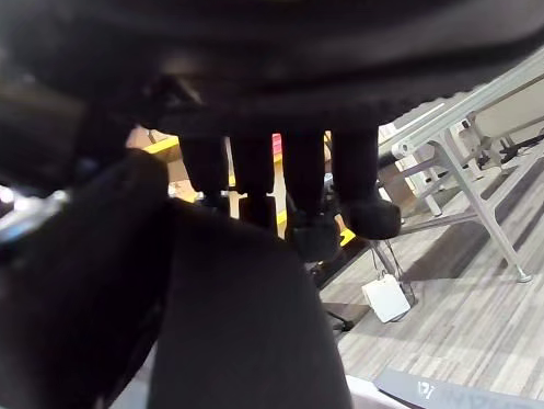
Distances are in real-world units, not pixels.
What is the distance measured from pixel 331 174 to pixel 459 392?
25.5 cm

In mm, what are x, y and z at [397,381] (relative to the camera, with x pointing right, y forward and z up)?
(119, 320, -168)

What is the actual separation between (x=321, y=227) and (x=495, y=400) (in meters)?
0.237

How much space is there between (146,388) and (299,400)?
32 millimetres

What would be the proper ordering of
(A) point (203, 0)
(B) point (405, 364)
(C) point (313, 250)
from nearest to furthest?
(A) point (203, 0), (C) point (313, 250), (B) point (405, 364)

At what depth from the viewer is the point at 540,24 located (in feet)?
0.181

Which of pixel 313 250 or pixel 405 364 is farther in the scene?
pixel 405 364

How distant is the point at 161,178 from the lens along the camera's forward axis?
6.0 cm

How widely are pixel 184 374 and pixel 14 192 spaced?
3.4 cm

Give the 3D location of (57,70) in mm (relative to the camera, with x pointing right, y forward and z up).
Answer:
(-31, 46, 19)

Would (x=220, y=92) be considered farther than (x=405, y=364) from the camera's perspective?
No

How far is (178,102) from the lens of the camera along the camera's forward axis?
0.056m

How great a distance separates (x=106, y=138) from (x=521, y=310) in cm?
145.9

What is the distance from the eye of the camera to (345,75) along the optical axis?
0.179ft

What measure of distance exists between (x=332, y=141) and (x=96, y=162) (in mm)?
73

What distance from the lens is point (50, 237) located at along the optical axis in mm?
44

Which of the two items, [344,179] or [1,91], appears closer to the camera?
[1,91]

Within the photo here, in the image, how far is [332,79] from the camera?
5.5 cm

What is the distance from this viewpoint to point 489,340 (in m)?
1.122

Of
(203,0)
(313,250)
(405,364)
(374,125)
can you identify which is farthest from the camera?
(405,364)

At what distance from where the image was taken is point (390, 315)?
1.577 metres

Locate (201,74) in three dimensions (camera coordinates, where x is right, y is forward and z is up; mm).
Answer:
(-11, 50, 20)

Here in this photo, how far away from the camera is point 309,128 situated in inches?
2.58
